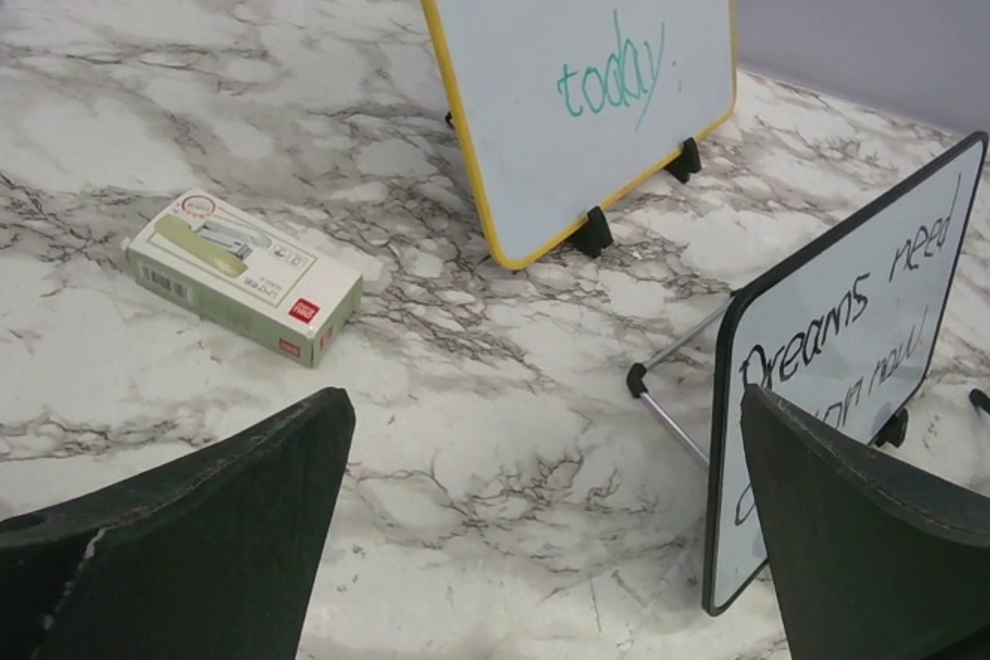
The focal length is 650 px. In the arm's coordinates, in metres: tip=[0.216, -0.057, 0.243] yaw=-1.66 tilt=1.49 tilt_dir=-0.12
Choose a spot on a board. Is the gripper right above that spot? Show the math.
Board: at (586, 42)
Going straight down, the gripper lands at: (402, 603)
Error right in the image ~ 0.057 m
Error up in the image ~ 0.341 m
Image right, in the arm's axes = (cos(yaw), sin(yaw)) = (cos(-1.66), sin(-1.66)) = (-0.089, -0.996)
Image up, in the arm's axes = (-sin(yaw), cos(yaw)) = (0.996, -0.089)
Move = error right * image right + error up * image up = 0.057 * (-0.089, -0.996) + 0.341 * (0.996, -0.089) = (0.335, -0.087) m
Target = tip + move = (0.216, -0.057) + (0.335, -0.087) = (0.551, -0.144) m
Length of the move = sqrt(0.335**2 + (-0.087)**2) = 0.346 m
Lined up (within 0.02 m)? 0.346 >= 0.02, so no
